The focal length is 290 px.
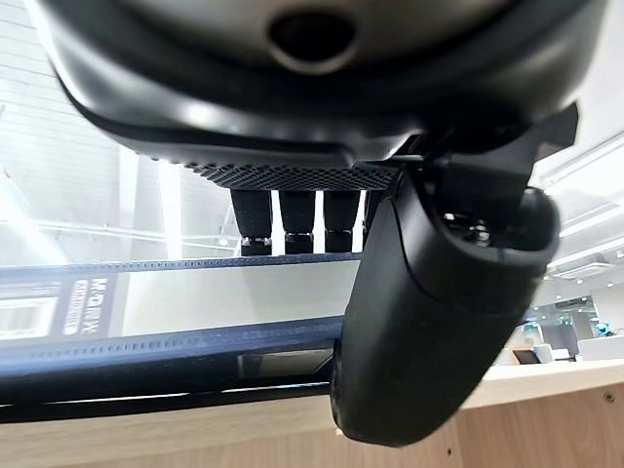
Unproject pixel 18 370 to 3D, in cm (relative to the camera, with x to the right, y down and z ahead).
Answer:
(-9.3, 3.8, 8.9)

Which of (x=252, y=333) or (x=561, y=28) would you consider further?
(x=252, y=333)

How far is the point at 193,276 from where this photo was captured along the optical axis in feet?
0.391

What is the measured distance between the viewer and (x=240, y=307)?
0.110 meters

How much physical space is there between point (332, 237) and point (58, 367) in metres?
0.112

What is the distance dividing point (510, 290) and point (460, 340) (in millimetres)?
15

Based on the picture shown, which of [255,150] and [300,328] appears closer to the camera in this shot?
[255,150]

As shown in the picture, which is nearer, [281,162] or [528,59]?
[528,59]

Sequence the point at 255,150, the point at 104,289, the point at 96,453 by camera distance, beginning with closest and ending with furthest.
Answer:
the point at 255,150, the point at 96,453, the point at 104,289

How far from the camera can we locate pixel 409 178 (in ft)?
0.203

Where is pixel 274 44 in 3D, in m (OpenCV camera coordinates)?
(-0.008, -0.031, 0.046)

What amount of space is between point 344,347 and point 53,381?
0.091 meters

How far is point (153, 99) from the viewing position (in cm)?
5.3

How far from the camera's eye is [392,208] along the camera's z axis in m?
0.064

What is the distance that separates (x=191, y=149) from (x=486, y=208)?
62mm

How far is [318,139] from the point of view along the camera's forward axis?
0.192 feet

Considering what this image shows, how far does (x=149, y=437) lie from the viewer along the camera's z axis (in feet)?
0.311

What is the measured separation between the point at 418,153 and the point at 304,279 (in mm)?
72

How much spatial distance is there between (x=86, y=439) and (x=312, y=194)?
111 mm

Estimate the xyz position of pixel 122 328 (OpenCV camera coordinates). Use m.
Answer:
(-0.069, 0.029, 0.101)

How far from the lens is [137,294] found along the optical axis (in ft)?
0.369

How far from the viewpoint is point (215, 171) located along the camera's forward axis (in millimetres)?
88

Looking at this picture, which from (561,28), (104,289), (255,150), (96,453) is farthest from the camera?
(104,289)
